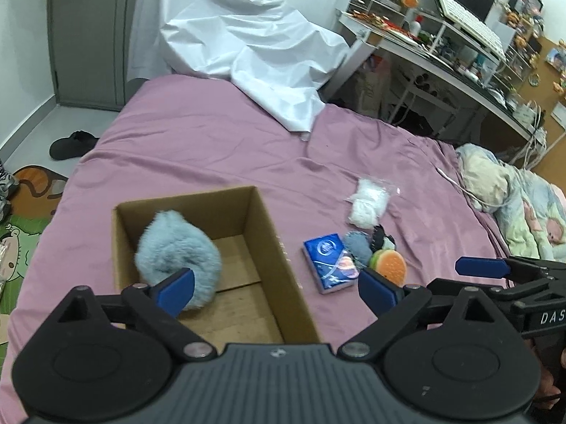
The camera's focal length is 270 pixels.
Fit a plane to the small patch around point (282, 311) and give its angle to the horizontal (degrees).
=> 90 degrees
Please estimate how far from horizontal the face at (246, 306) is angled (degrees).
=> 2 degrees
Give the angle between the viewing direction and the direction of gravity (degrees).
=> 41 degrees
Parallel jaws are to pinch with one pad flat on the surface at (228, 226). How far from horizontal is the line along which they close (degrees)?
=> 3 degrees
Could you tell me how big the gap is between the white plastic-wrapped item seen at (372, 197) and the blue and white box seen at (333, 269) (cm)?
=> 5.1 centimeters
